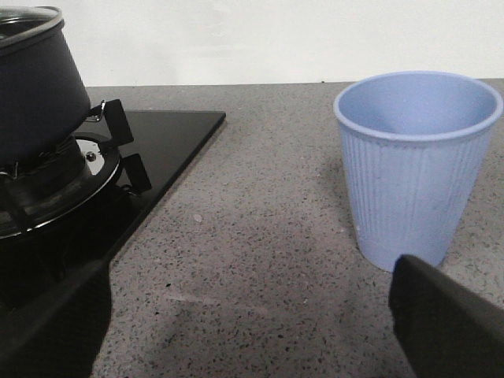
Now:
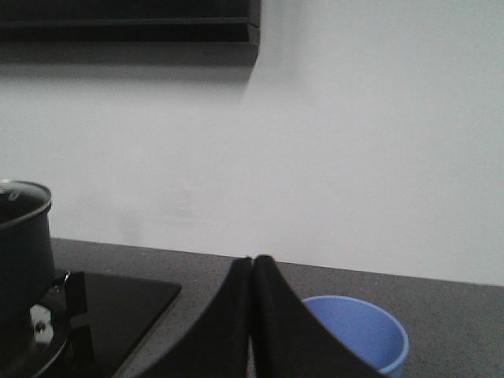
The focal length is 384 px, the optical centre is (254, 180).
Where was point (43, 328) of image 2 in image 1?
[94, 157]
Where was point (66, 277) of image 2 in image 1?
[103, 105]
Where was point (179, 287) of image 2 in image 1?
[224, 115]
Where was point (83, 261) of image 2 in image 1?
[124, 103]
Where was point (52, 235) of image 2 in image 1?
[90, 84]
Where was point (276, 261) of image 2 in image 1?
[325, 82]
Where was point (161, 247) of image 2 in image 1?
[200, 83]
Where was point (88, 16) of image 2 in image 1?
out of view
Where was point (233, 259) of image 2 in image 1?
[277, 86]
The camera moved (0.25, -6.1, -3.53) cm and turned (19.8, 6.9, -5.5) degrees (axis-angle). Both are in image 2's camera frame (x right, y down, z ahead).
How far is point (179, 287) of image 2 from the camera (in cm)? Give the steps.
In image 1: (224, 115)
Lens distortion: small
With the camera's turn undone = (224, 115) rotated by (-19.8, -6.9, 5.5) degrees = (176, 244)
Parallax in y = 244 - 287 = -43 px
Pixels from centre = 244 - 180 = 64 px
Depth = (focal length * move down - pixels from centre * move ahead) / parallax = (384 * (-6.1) - 64 * (-3.53)) / (-43) = (-2342.4 - (-225.92)) / (-43) = -2116.48 / (-43) = 49.2 cm
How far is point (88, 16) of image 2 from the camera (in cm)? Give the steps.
In image 1: out of view, so can't triangulate
Depth ~ 50.0 cm
